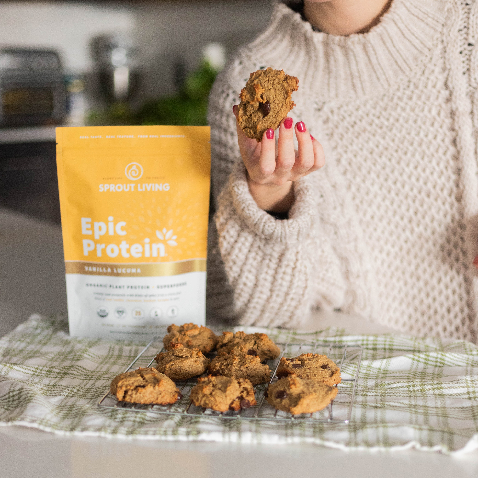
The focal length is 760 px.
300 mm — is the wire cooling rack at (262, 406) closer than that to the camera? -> No.
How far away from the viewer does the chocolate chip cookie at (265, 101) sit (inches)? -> 32.9 in.
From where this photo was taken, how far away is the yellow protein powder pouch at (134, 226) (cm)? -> 90.9 cm.
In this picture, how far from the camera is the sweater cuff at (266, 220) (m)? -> 0.909 m.
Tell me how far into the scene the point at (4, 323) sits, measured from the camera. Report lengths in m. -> 0.999 m.
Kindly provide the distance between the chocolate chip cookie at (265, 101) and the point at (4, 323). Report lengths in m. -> 0.455 m.
